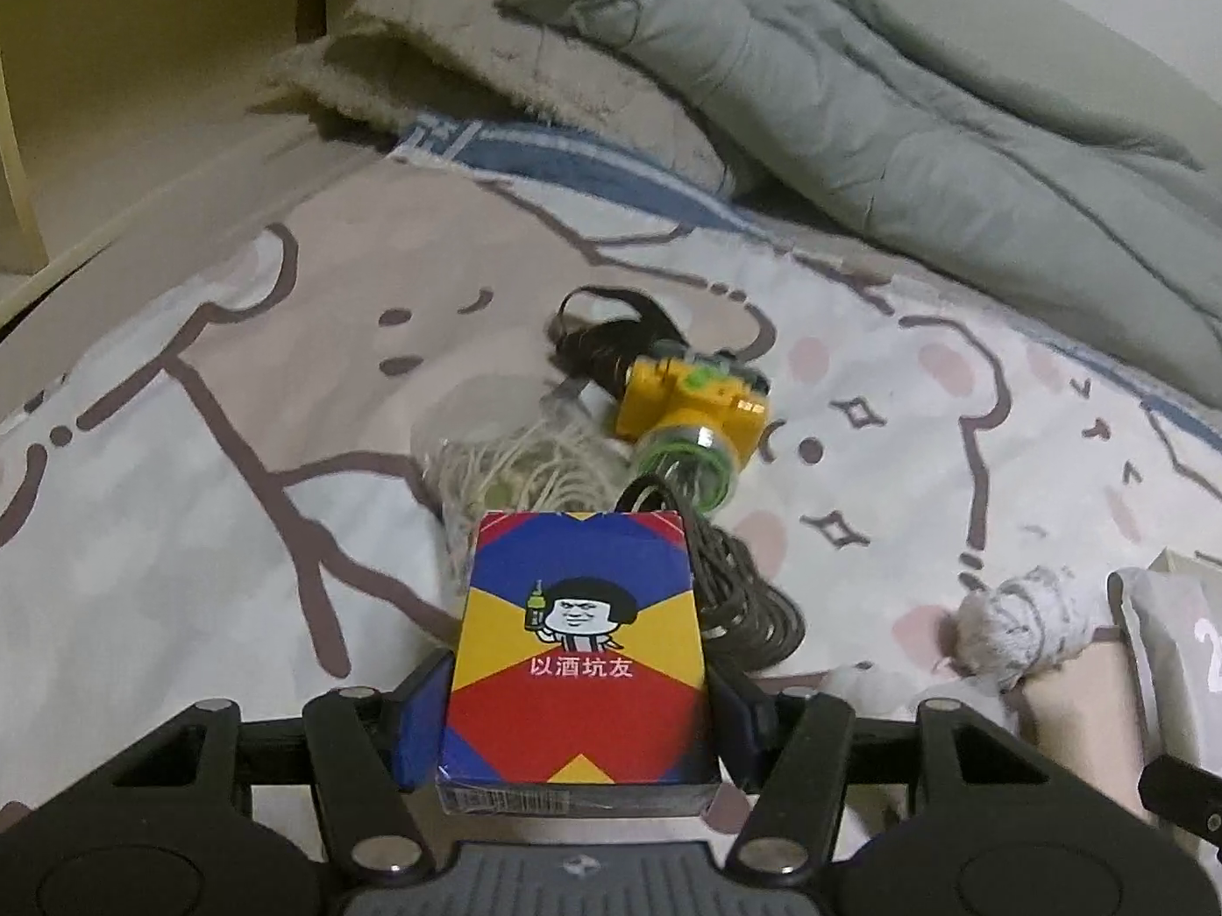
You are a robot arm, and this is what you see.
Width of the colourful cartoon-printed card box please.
2 inches.
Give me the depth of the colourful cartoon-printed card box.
5 inches.
